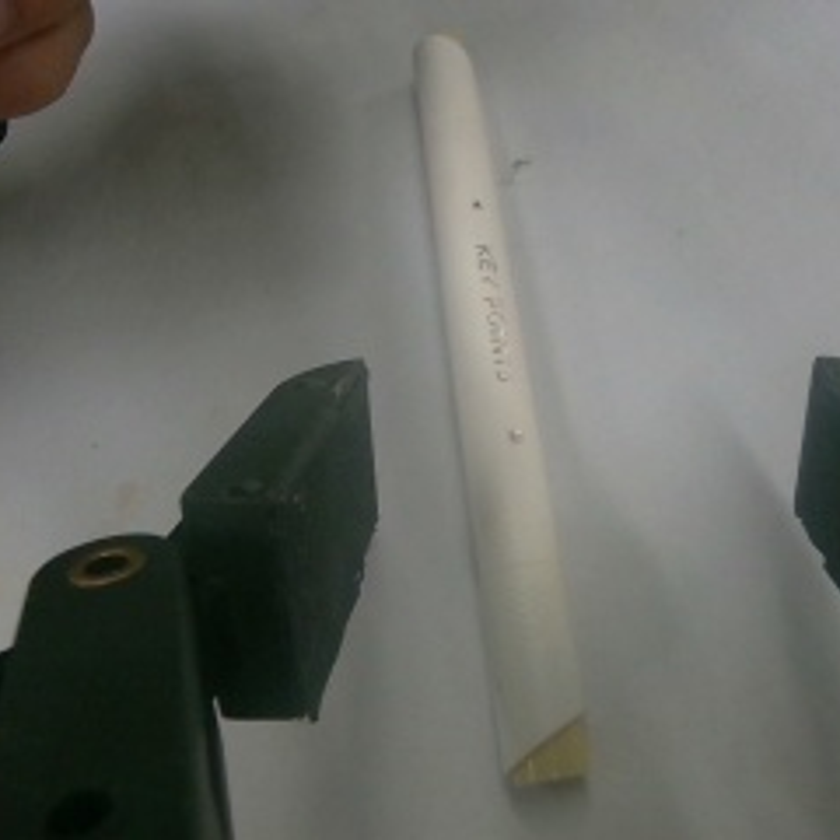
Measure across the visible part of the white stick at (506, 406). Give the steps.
Actual size ≈ 1.2 cm
Opposite edges: (459, 413), (532, 403)
Size in pixels = √((532 − 459)² + (413 − 403)²) = 74 px
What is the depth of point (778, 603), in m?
0.110
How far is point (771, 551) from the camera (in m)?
0.113
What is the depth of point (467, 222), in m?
0.137
